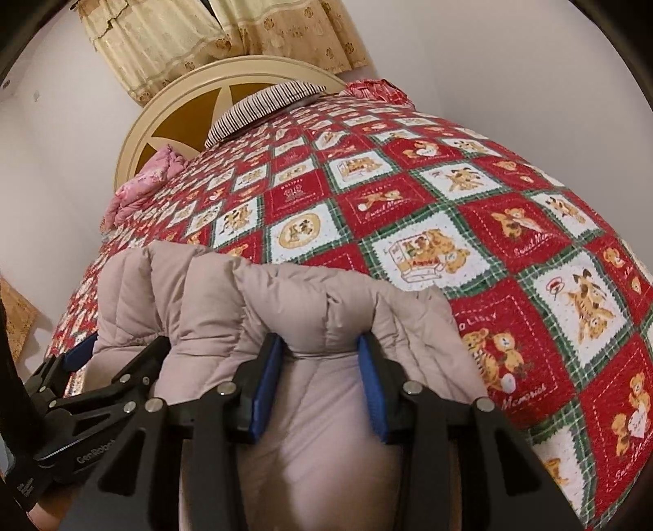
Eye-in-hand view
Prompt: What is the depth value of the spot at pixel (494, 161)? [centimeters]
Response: 24.3 cm

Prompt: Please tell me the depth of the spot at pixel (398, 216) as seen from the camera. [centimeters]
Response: 21.7 cm

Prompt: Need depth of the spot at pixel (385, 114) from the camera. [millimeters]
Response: 498 mm

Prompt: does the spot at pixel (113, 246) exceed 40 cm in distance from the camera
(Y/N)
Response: Y

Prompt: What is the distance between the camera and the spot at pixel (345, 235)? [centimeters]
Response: 22.8 cm

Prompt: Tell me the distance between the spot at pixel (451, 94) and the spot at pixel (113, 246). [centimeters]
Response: 206.2 cm

